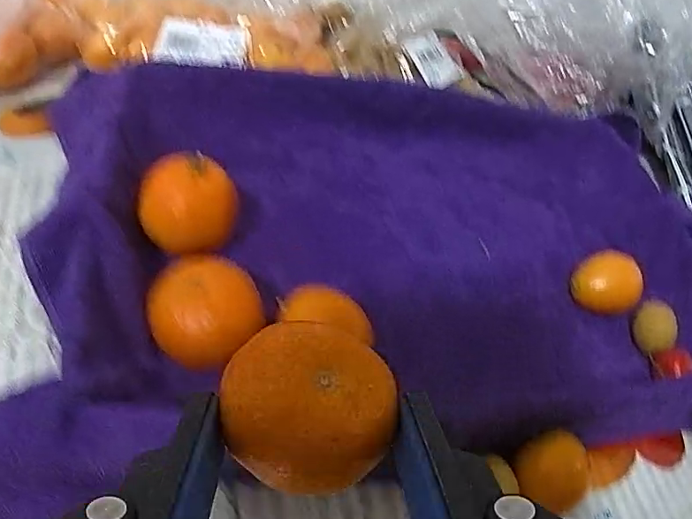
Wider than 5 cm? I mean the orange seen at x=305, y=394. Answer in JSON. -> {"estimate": false}
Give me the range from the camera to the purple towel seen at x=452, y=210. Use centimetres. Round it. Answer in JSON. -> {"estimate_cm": 29}
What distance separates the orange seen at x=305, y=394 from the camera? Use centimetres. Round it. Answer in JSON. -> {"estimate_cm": 11}
